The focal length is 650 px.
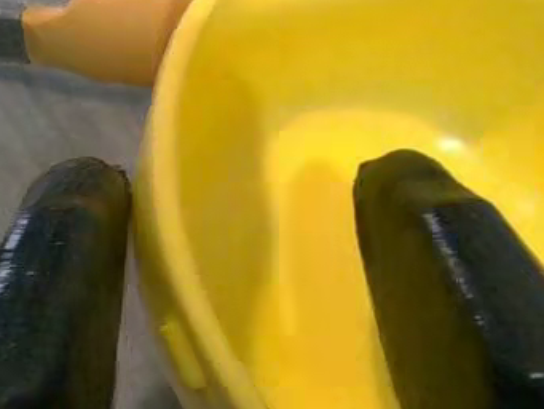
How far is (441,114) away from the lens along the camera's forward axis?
0.547ft

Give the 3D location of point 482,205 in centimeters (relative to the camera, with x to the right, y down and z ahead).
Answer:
(2.4, 0.0, 7.7)

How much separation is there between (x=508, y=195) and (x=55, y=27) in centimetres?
11.8

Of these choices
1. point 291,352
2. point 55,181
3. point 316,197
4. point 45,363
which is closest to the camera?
point 45,363

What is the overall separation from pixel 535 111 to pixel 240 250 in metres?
0.084

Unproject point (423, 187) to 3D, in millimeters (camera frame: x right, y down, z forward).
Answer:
(19, -2, 82)

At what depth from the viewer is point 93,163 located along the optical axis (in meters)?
0.089

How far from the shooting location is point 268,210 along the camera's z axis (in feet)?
0.455

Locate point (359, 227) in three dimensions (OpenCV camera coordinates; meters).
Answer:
(0.014, 0.004, 0.107)

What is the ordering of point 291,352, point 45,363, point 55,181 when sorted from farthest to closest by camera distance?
point 291,352, point 55,181, point 45,363

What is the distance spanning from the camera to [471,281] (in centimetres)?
6.7

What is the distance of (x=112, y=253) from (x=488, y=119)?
0.390 feet

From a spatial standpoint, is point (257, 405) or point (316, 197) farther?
point (316, 197)

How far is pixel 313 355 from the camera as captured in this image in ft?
0.387

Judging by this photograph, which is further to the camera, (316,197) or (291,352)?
(316,197)

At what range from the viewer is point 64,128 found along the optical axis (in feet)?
0.514

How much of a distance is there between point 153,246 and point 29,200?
1.6 cm

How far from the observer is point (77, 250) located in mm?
69

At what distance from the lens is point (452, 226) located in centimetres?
7.3

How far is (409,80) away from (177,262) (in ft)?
0.342

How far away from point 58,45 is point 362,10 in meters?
0.074

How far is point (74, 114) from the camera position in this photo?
0.526 feet

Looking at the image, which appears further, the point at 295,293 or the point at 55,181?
the point at 295,293
